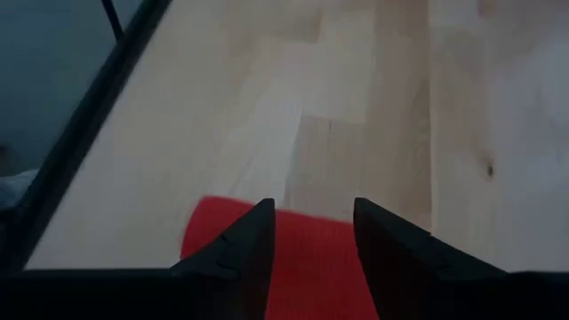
**distance camera the surface at x=359, y=180**
It's 17.1 centimetres away.

**distance camera the surface at x=388, y=270**
It's 7.6 centimetres away.

**distance camera the surface at x=107, y=78**
It's 19.2 centimetres away.

**distance camera the surface at x=478, y=23**
It's 23.5 centimetres away.

**distance camera the surface at x=114, y=234**
It's 15.1 centimetres away.

**distance camera the surface at x=342, y=172**
It's 17.3 centimetres away.

**So how far away from us is the surface at x=513, y=23 in this picture?**
Looks like 23.7 centimetres.

